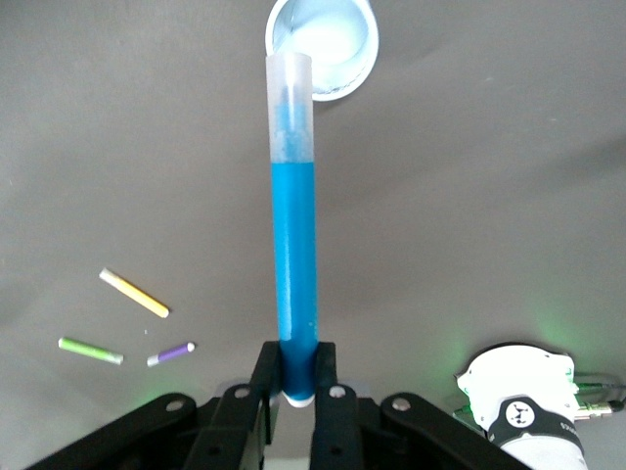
the blue marker measured length: 131 millimeters
the blue marker_width: 15 millimeters
